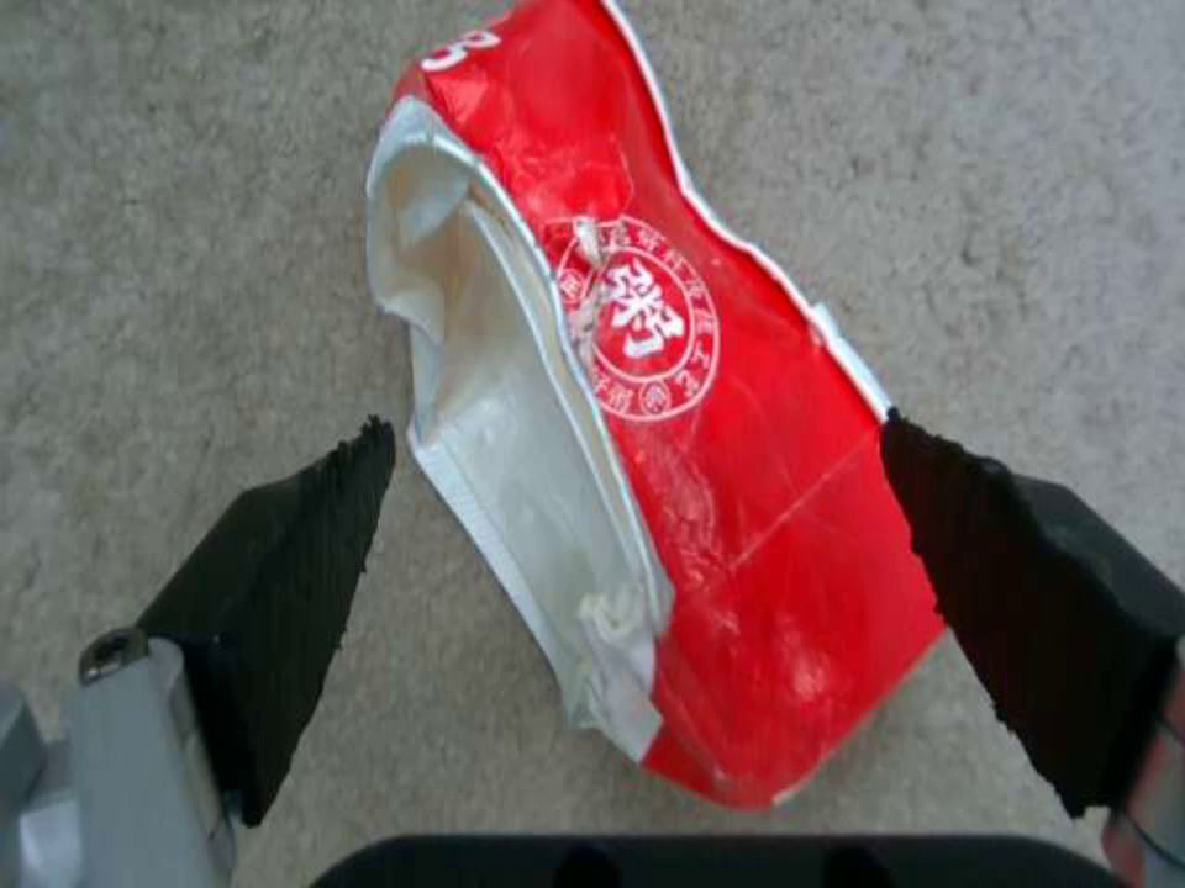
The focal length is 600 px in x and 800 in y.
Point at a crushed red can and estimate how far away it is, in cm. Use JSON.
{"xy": [648, 427], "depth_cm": 12.0}
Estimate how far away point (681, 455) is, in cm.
11.9
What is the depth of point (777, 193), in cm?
17.6
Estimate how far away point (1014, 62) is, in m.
0.201
